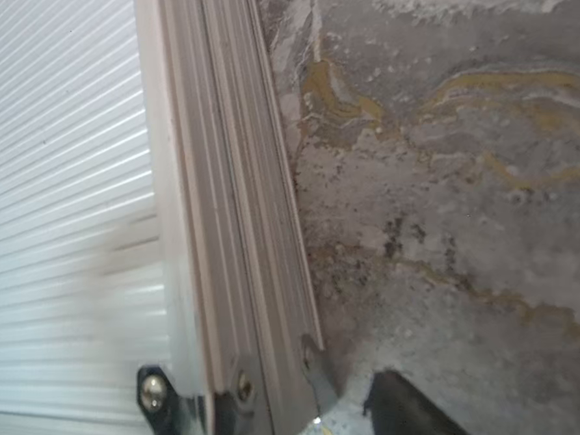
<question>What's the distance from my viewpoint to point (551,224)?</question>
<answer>Close to 13 centimeters.</answer>
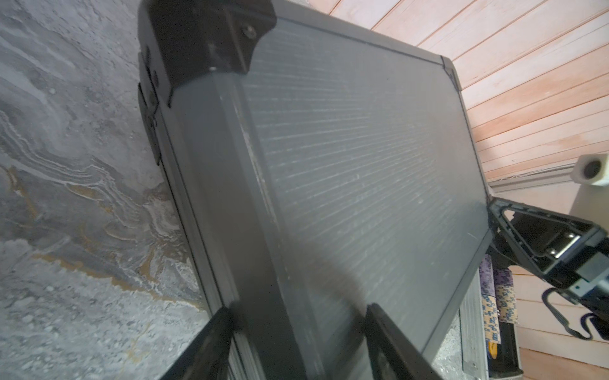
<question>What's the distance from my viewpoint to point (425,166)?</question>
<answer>Close to 16 centimeters.</answer>
